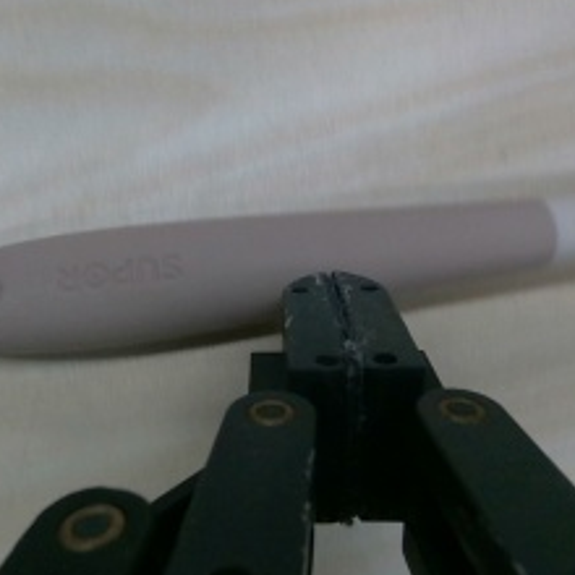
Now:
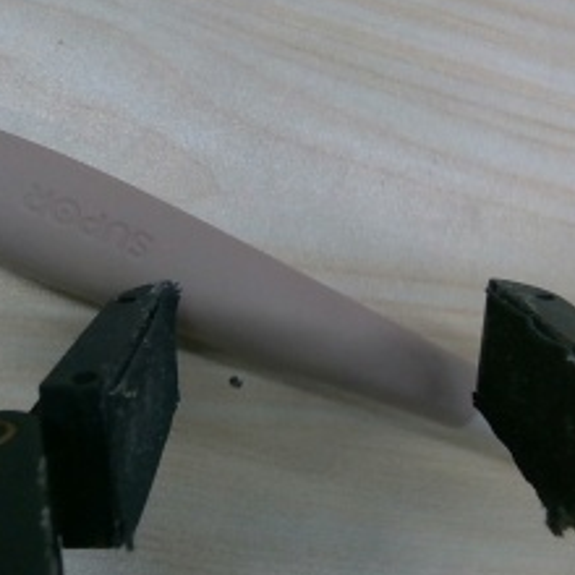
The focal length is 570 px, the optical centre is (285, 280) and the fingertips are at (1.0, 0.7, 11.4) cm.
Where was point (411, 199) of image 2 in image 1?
[409, 44]
